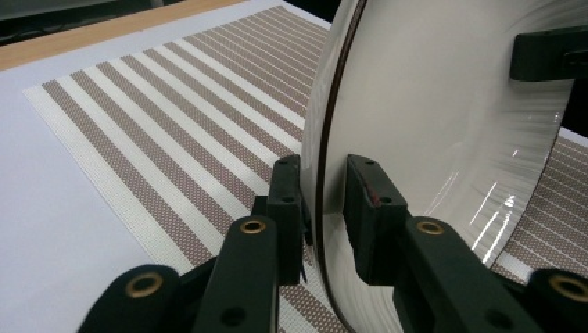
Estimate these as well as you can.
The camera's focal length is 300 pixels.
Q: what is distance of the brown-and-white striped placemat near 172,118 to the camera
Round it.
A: 9 in
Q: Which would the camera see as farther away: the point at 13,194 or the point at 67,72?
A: the point at 67,72
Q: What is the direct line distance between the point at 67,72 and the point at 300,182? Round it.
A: 11 in
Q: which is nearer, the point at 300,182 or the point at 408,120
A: the point at 300,182
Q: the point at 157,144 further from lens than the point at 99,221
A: yes
